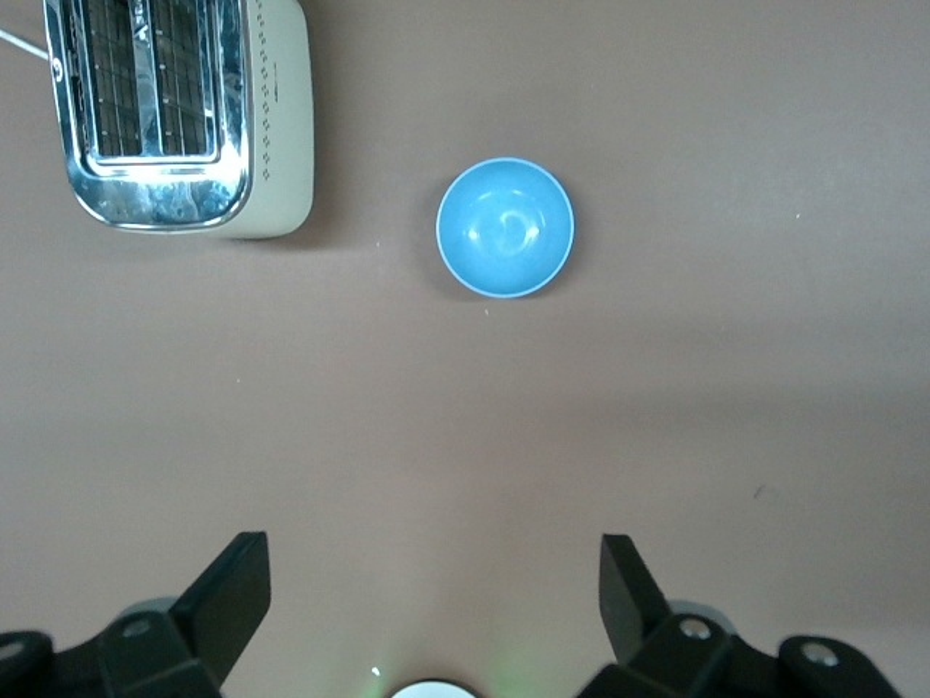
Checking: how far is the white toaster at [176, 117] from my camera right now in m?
0.449m.
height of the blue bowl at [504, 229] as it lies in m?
0.035m.
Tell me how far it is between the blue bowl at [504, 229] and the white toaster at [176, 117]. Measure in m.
0.310m.
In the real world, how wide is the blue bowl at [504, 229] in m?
0.137m.
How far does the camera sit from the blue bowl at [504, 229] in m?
0.585m.
